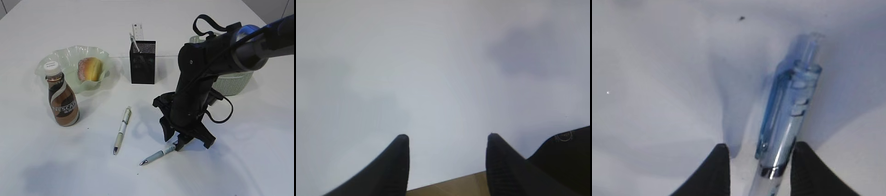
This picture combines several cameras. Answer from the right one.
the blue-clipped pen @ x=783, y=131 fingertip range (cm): 1.9
